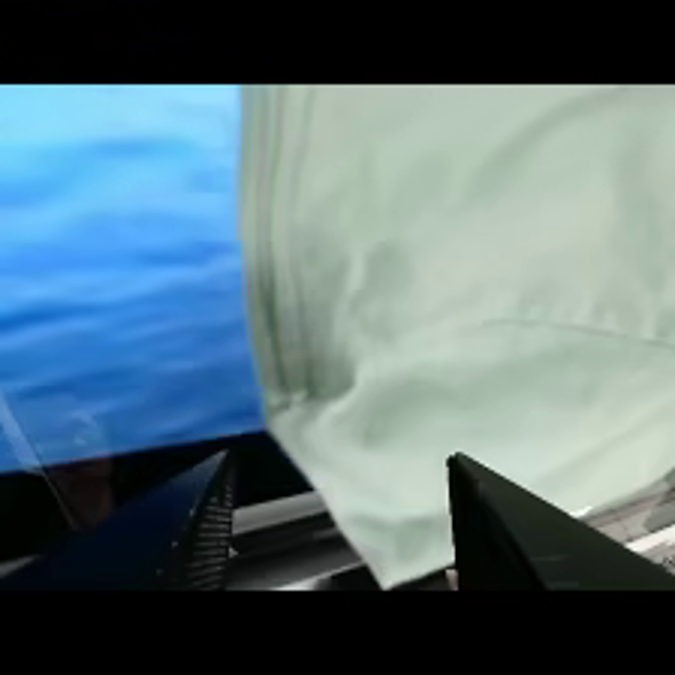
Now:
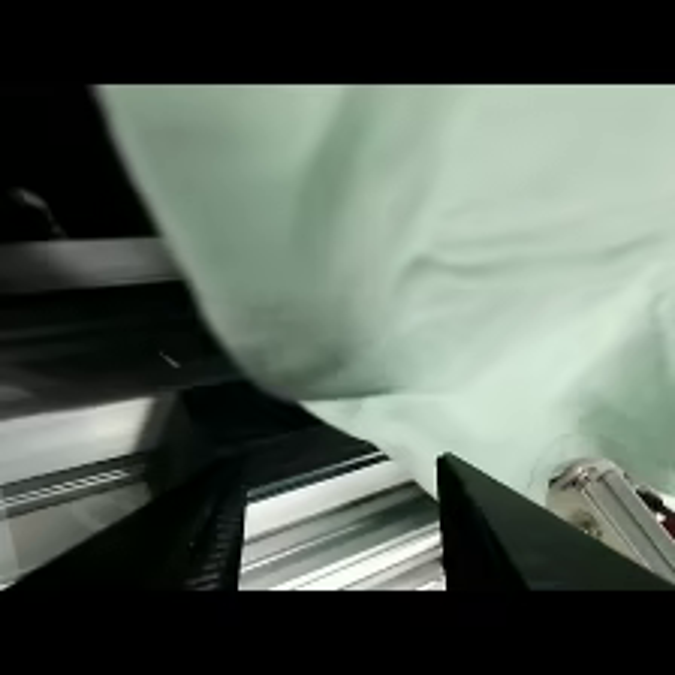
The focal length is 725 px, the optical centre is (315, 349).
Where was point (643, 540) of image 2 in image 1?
out of view
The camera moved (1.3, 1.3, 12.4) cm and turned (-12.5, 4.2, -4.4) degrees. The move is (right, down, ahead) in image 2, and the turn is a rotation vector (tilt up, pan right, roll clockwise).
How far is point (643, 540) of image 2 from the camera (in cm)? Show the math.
Same point in image 1: out of view, so can't triangulate
Depth by eye ~ 37.1 cm
